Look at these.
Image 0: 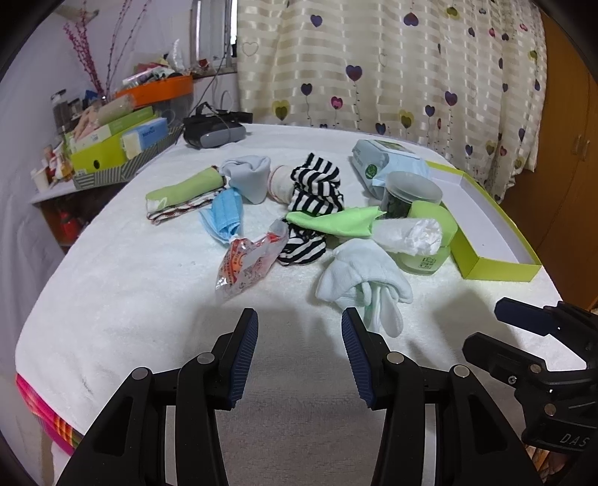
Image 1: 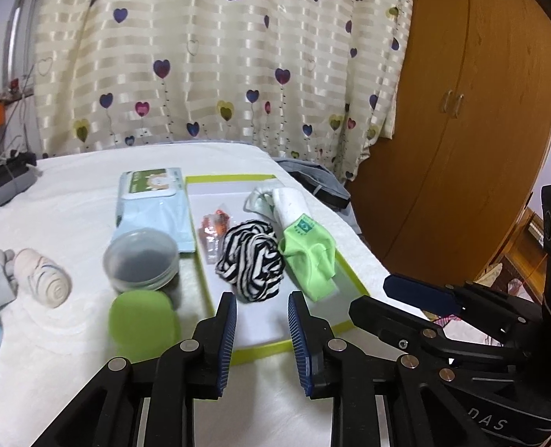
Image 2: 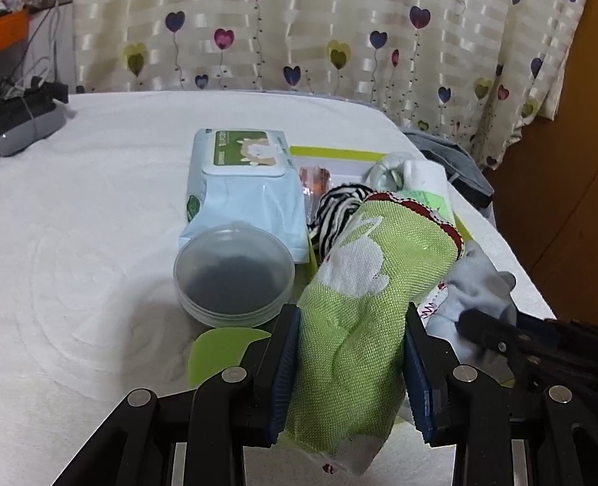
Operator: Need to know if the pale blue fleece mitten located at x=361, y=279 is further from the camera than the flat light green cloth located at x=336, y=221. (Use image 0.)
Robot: no
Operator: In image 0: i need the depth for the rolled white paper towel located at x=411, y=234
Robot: 15.1 centimeters
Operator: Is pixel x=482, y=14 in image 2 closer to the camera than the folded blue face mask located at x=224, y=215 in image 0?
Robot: no
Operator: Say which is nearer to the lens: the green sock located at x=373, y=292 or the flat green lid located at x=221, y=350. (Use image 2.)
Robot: the green sock
